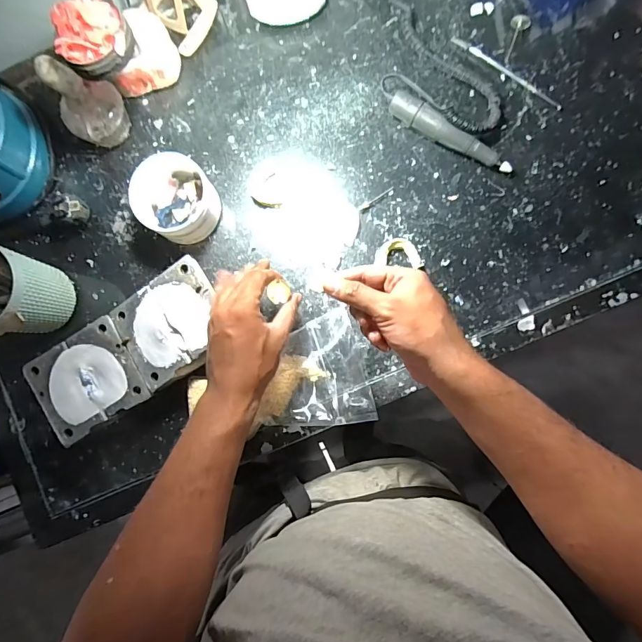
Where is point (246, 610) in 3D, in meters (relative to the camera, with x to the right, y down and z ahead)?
(-0.055, 0.211, 0.270)

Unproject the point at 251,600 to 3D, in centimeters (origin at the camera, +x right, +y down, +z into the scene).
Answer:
(-5.2, 20.7, 27.5)

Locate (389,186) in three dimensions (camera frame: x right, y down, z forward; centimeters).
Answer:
(8.6, -16.9, 51.1)

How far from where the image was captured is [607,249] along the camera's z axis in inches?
19.38

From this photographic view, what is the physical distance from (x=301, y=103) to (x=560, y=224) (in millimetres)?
360

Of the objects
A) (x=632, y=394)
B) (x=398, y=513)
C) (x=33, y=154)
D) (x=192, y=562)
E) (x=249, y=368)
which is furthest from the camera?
(x=632, y=394)

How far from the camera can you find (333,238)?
514mm

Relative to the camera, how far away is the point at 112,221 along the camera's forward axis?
522 mm

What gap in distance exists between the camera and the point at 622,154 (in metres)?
0.497

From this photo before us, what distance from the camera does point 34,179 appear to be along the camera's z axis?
1.663 ft

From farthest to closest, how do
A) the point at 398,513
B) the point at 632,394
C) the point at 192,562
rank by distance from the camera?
the point at 632,394 > the point at 398,513 > the point at 192,562

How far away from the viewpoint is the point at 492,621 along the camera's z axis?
210 millimetres

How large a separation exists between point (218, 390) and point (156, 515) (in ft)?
0.377

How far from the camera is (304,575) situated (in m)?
0.258

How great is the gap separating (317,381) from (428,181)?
28.8 centimetres

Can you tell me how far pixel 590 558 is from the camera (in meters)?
0.282

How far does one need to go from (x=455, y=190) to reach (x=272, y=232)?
0.777ft

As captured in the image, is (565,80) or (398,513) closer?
(398,513)

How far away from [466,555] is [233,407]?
223mm

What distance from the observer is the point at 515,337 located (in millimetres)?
488

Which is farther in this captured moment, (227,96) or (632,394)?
(632,394)

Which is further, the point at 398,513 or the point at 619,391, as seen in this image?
the point at 619,391

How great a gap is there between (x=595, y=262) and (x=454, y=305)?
17.5 cm
